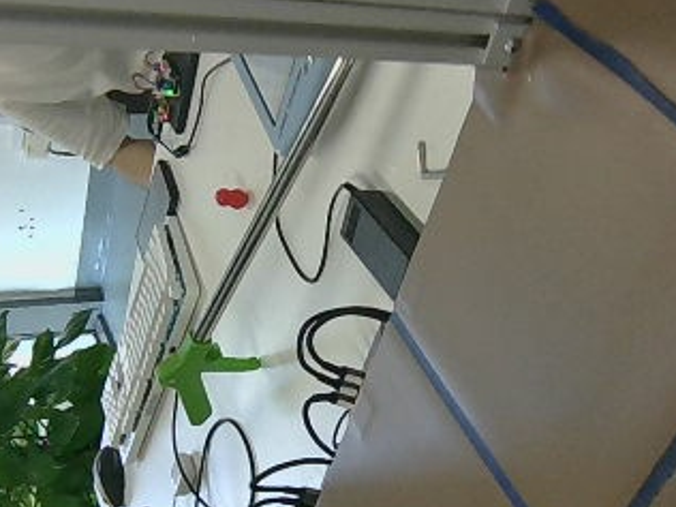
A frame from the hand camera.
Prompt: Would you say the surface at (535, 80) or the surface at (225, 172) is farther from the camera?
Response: the surface at (225, 172)

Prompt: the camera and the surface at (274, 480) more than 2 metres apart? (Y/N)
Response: N

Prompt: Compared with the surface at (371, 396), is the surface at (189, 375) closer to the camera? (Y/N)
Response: N

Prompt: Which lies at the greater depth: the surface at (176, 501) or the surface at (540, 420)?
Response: the surface at (176, 501)

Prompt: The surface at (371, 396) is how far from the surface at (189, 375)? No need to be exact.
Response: 0.36 metres

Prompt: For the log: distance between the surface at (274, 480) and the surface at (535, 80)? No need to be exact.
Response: 0.60 metres

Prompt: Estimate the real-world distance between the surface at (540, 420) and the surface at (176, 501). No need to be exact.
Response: 0.87 metres

